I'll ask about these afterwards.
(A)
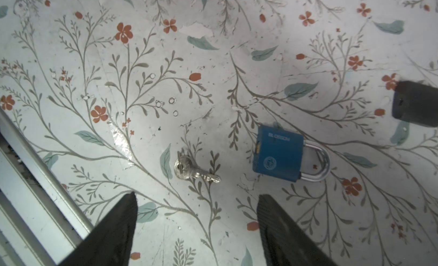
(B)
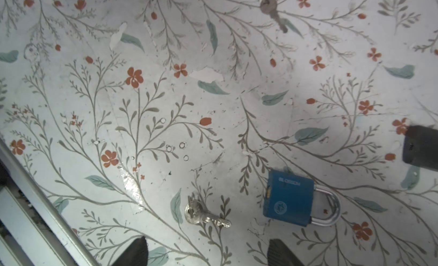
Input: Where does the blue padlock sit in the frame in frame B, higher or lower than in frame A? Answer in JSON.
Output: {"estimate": "lower"}
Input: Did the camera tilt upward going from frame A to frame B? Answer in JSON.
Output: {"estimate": "yes"}
